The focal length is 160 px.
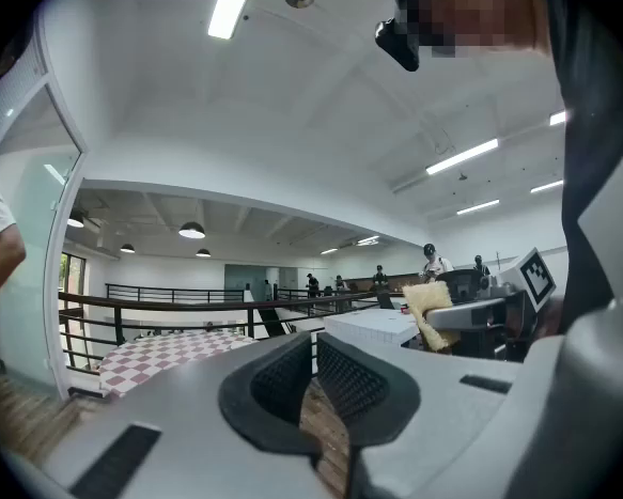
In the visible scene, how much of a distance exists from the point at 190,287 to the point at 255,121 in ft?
20.47

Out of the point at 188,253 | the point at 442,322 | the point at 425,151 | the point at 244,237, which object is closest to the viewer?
the point at 442,322

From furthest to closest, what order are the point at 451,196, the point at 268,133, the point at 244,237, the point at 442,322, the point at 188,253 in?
the point at 244,237 > the point at 188,253 > the point at 451,196 > the point at 268,133 > the point at 442,322

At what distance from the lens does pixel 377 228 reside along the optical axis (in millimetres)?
2823

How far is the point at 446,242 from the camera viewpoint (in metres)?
4.02

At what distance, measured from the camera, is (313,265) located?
6918mm

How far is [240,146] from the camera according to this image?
5.846 feet

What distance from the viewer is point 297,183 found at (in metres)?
2.10

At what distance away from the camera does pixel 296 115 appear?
2.06 meters

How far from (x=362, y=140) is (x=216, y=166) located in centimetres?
235.3

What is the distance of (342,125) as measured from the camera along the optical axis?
86.77 inches

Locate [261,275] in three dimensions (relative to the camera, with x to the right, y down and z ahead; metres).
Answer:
(-2.204, 1.118, 6.819)

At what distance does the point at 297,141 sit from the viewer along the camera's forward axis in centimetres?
228.7

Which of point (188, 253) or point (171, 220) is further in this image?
point (188, 253)

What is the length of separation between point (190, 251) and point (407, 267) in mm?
7820

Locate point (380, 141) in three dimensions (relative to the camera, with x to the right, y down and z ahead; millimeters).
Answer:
(1210, -1910, 2413)

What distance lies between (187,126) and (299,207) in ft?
6.01

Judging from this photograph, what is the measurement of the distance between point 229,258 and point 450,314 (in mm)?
6903

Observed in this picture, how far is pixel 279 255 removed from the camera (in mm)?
7058

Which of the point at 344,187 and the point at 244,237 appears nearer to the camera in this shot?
the point at 344,187

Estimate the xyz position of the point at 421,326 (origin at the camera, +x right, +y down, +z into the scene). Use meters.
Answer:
(0.143, 0.099, 0.171)

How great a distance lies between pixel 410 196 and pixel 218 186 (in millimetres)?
4147

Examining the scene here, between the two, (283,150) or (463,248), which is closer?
(283,150)
